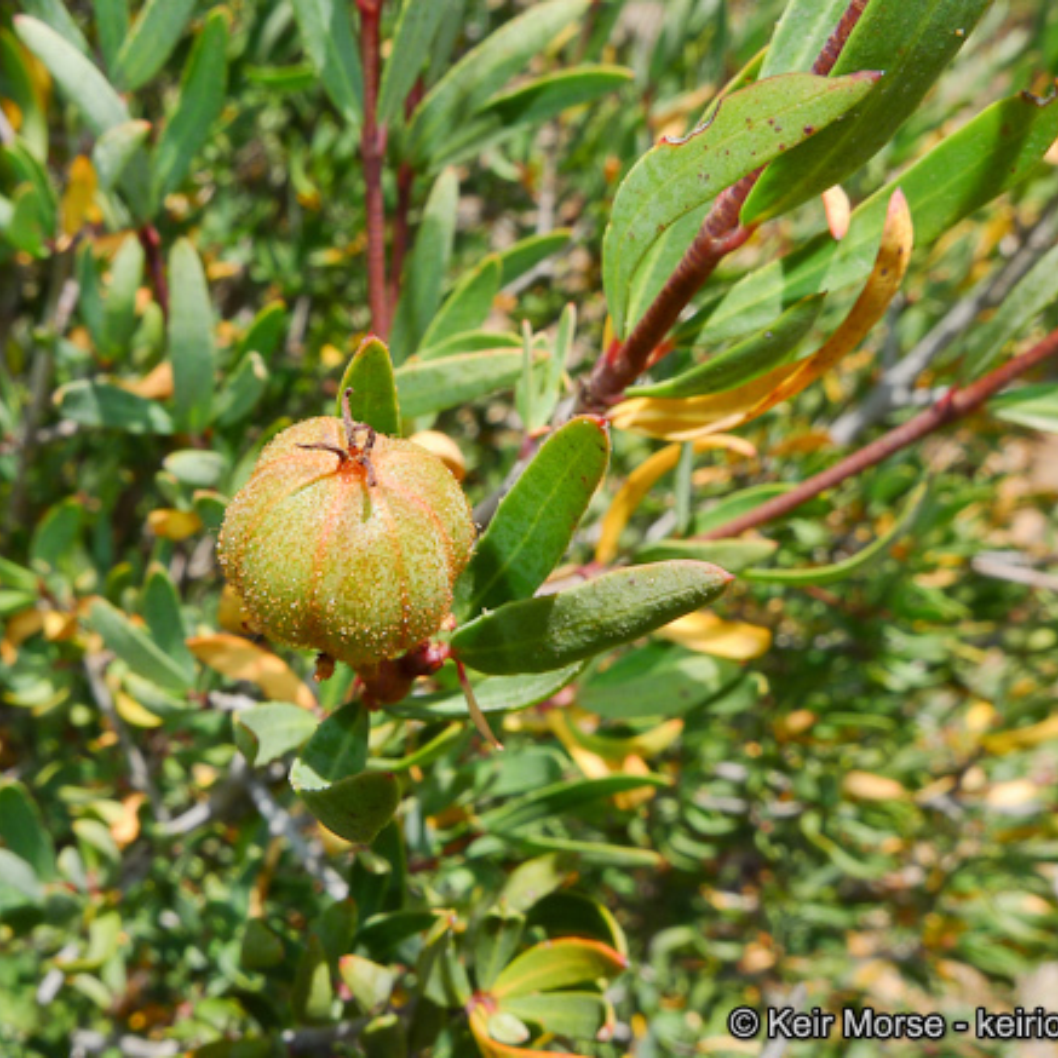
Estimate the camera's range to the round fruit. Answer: Depth: 3.7 cm.
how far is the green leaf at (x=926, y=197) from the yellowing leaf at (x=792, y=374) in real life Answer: I get 0.9 cm.
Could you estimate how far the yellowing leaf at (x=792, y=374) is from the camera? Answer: The yellowing leaf at (x=792, y=374) sits about 4.7 cm away.
